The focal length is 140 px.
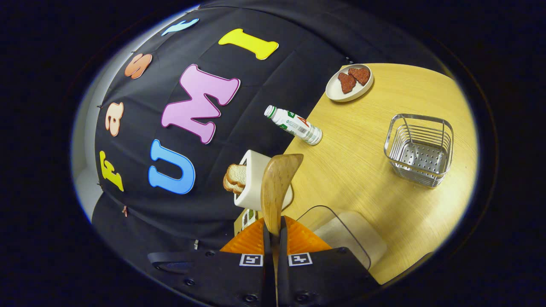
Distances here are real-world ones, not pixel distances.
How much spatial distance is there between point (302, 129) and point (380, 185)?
0.892 ft

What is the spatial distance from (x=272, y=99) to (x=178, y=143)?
0.529 m

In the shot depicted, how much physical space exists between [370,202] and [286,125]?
0.307 m

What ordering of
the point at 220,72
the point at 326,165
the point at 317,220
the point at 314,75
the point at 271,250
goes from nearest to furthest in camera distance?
the point at 271,250, the point at 317,220, the point at 326,165, the point at 220,72, the point at 314,75

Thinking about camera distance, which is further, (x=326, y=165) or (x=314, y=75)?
(x=314, y=75)

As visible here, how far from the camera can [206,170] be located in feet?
2.154

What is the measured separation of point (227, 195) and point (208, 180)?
0.155 m

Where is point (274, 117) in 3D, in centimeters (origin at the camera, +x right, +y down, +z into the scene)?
(0.3, -12.4, 37.1)

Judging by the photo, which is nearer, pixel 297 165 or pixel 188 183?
pixel 297 165

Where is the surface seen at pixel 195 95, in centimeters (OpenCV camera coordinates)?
(-36.2, -32.4, 49.6)

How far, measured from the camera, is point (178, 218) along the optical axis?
0.625m

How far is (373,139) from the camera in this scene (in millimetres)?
244

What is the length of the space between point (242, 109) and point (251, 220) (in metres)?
0.570

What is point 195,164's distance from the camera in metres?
0.631

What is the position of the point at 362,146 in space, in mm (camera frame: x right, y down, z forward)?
(207, -27, 267)

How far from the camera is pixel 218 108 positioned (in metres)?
0.551

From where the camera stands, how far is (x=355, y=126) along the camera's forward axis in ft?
0.999

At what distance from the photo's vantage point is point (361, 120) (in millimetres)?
293

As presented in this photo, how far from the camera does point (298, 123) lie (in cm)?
37.5

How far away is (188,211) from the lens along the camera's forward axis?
669 mm

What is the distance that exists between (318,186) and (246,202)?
218mm

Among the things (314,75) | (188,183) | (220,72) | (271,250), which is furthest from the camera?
(188,183)
